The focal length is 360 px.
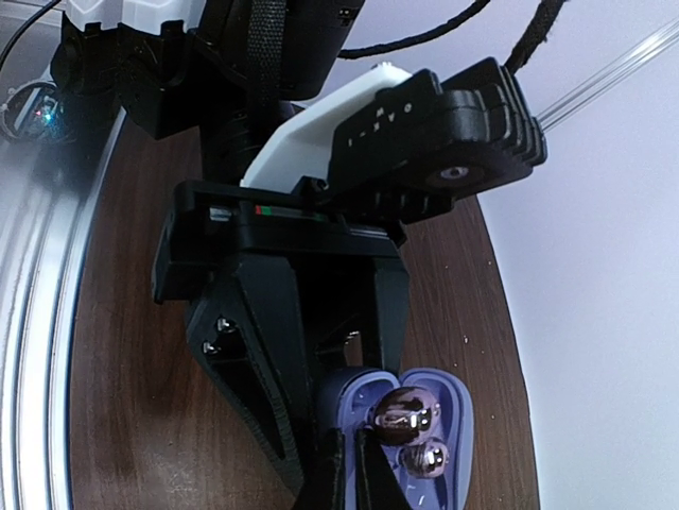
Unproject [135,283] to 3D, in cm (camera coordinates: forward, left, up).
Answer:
(29.5, 19.4, -2.8)

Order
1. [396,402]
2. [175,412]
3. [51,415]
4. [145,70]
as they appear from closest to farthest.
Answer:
[396,402]
[145,70]
[51,415]
[175,412]

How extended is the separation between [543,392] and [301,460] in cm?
67.5

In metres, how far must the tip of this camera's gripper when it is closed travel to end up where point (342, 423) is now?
0.007

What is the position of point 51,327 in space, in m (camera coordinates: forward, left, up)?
(0.230, 0.248, -0.063)

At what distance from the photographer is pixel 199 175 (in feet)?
1.261

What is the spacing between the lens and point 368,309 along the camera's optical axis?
131 mm

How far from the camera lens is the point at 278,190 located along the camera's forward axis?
12.7 cm

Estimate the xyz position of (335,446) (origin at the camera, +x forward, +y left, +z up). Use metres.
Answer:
(0.080, 0.002, -0.048)

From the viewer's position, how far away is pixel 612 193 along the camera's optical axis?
0.554 meters

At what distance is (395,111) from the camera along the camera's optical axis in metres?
0.078

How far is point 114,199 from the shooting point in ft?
1.017

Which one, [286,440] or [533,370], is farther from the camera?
[533,370]

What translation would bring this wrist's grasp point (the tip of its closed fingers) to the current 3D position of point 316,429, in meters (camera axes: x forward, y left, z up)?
(0.008, 0.010, 0.001)

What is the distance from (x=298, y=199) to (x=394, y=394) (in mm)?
75

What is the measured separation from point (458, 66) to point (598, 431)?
2.333 feet

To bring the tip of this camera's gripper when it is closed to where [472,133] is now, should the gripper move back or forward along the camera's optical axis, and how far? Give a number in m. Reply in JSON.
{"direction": "back", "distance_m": 0.027}

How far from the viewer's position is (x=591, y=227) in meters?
0.583

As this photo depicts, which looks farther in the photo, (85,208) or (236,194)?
(85,208)

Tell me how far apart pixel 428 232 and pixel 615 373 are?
1.437 feet

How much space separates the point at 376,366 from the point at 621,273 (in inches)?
24.97

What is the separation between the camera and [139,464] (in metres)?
0.230

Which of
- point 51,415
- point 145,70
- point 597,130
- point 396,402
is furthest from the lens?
point 597,130

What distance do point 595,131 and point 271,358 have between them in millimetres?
785

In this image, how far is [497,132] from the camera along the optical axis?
65 mm

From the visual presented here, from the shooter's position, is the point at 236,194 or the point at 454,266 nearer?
the point at 236,194

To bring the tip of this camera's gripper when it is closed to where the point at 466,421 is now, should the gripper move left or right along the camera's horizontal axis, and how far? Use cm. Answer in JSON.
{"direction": "right", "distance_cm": 3.6}
